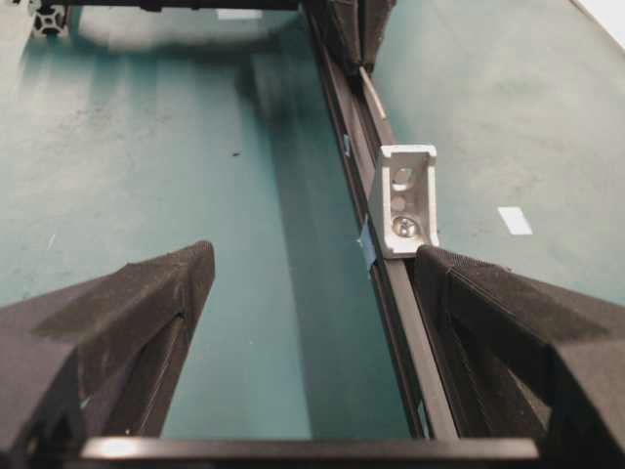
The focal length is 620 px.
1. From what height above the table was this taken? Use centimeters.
19.2 cm.
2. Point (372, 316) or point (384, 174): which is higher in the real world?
Point (384, 174).
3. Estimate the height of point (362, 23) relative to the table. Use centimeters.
6.2 cm.
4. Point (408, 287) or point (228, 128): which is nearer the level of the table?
Point (228, 128).
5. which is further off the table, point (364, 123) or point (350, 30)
Point (350, 30).
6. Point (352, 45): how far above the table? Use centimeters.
5.4 cm.
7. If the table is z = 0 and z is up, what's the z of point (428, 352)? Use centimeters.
3.5 cm.
